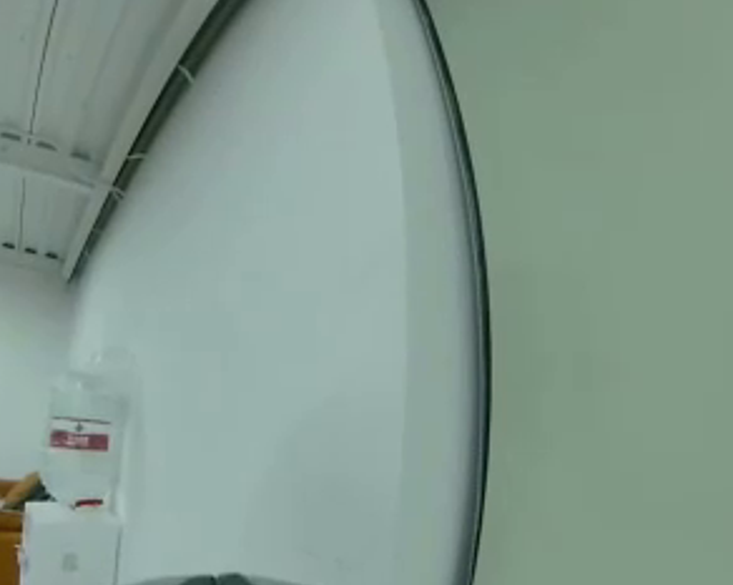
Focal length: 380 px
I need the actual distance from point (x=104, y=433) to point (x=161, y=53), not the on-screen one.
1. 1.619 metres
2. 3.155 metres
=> 1. 1.619 metres
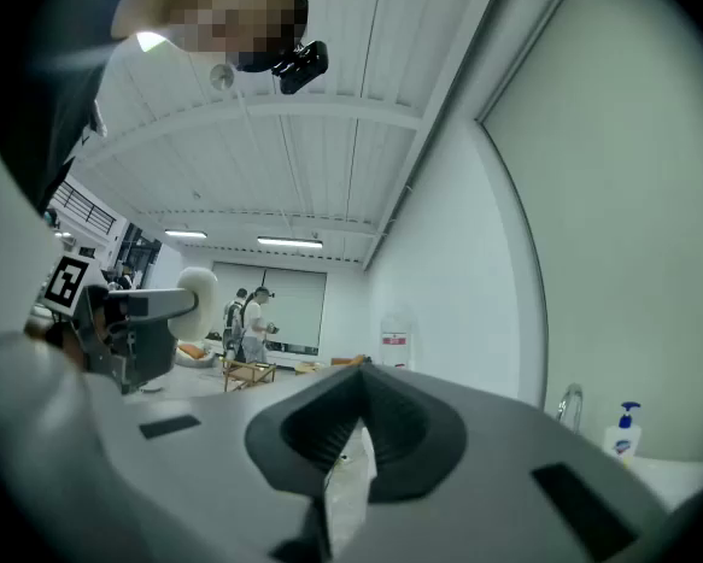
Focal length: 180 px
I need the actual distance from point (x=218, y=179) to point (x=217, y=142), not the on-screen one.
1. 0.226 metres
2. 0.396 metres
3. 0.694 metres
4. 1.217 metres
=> 3. 0.694 metres
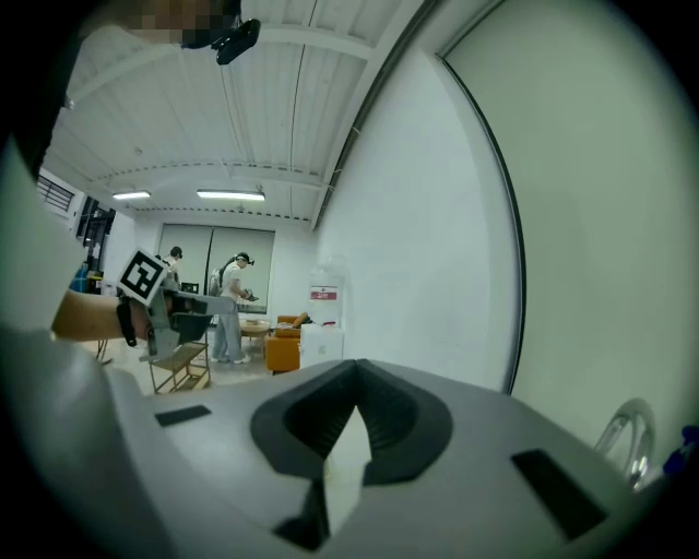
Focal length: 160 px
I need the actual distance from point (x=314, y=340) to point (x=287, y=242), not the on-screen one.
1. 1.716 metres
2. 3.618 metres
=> 2. 3.618 metres
